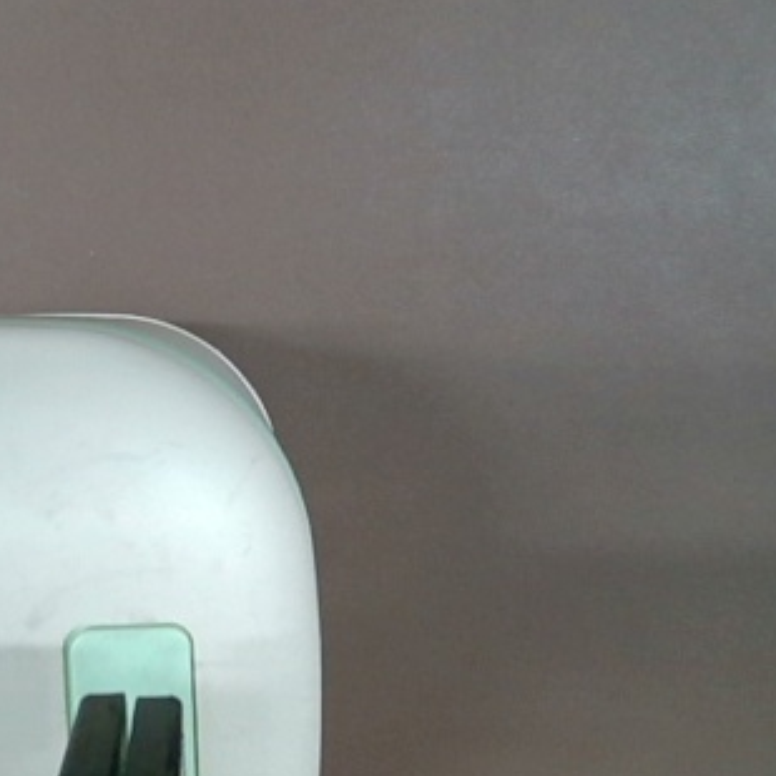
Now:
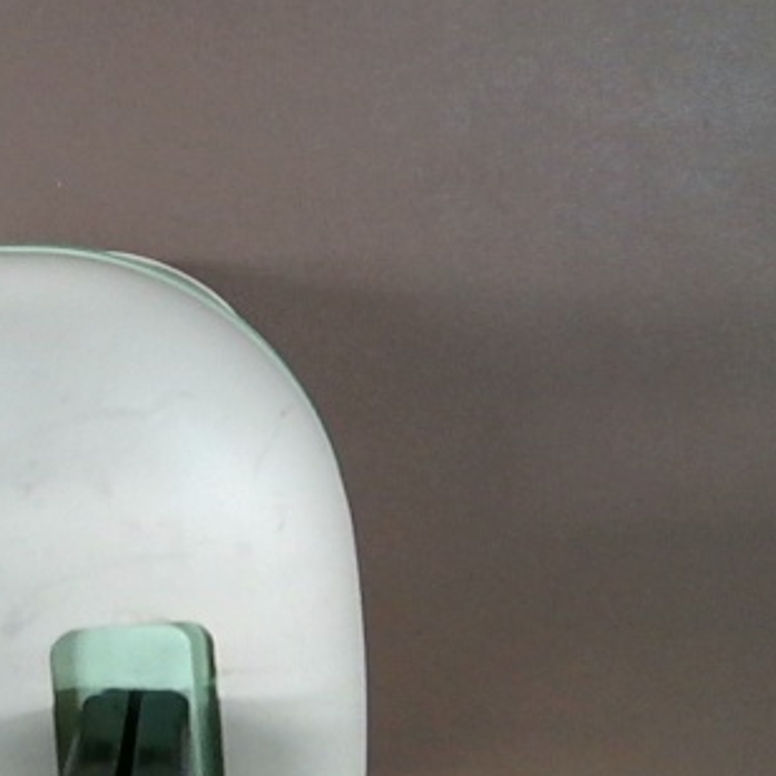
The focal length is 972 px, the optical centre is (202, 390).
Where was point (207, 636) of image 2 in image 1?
[188, 635]
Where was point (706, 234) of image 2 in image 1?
[666, 312]
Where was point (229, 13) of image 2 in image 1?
[244, 110]
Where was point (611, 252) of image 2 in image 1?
[579, 325]
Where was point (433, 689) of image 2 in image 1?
[414, 715]
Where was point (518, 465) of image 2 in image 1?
[494, 514]
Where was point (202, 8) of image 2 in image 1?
[220, 105]
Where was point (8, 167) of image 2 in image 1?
[48, 237]
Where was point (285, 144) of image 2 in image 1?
[289, 223]
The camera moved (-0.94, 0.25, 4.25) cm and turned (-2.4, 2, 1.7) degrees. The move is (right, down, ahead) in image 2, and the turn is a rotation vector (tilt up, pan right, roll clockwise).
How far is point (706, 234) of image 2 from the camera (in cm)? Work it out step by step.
In image 1: (666, 312)
Lens distortion: small
Without the rotation = (666, 312) rotated by (2.4, -2, -1.7) degrees = (624, 259)
Shift in x = 624 - 706 = -82 px
Pixels from centre = 624 - 202 = 422 px
Depth = (focal length * move right - pixels from centre * move ahead) / shift = (972 * (-0.94) - 422 * 4.25) / (-82) = (-913.68 - 1793.5) / (-82) = -2707.18 / (-82) = 33.0 cm
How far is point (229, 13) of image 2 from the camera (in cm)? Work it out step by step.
In image 1: (244, 110)
Lens distortion: small
Without the rotation = (244, 110) rotated by (2.4, -2, -1.7) degrees = (201, 65)
Shift in y = 65 - 13 = 52 px
Pixels from centre = 65 - 390 = -325 px
Depth = (focal length * move down - pixels from centre * move ahead) / shift = (972 * 0.25 - (-325) * 4.25) / 52 = (243 - (-1381.25)) / 52 = 1624.25 / 52 = 31.2 cm
